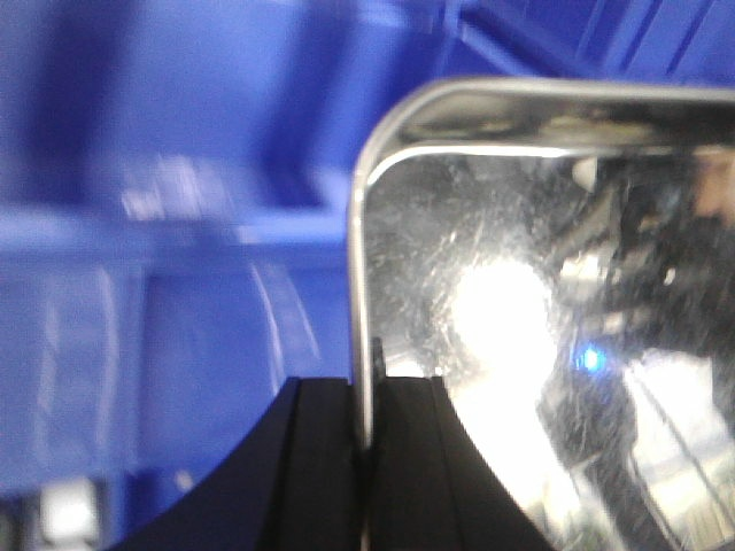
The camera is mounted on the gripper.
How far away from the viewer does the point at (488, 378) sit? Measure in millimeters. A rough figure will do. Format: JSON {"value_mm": 154}
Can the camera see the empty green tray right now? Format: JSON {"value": false}
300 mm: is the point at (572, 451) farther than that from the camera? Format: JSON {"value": false}
